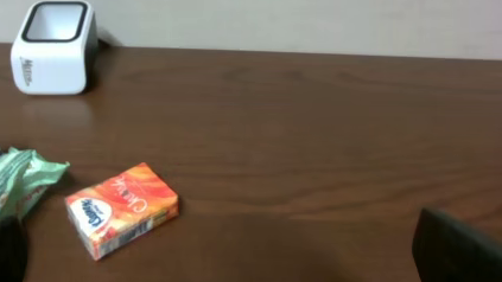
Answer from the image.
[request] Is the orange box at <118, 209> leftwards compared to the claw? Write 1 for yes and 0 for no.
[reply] 1
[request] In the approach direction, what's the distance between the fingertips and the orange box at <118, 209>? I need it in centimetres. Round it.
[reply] 16 centimeters
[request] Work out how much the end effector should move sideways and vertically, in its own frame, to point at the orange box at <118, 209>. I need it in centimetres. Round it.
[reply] left by 7 centimeters, down by 12 centimeters
